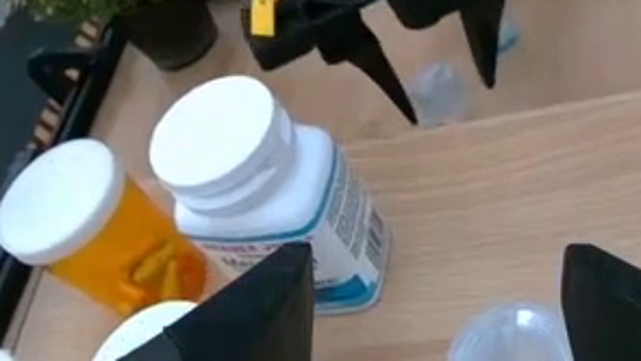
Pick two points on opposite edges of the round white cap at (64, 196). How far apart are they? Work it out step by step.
True size ~ 4.5 cm
Edges: (2, 247), (116, 156)
Size in pixels = sqrt((116 - 2)**2 + (247 - 156)**2) = 146 px
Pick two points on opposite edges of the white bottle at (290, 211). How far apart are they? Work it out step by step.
True size ~ 9.0 cm
Edges: (165, 114), (381, 282)
Size in pixels = sqrt((381 - 165)**2 + (282 - 114)**2) = 274 px
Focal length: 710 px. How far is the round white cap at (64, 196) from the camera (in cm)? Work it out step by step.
Distance = focal length * true size / size in pixels = 710 * 4.5 / 146 = 21.9 cm
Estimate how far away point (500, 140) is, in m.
0.267
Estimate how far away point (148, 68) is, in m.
0.631
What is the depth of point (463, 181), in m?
0.262
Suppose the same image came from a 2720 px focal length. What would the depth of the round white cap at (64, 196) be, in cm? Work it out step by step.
Distance = focal length * true size / size in pixels = 2720 * 4.5 / 146 = 83.8 cm
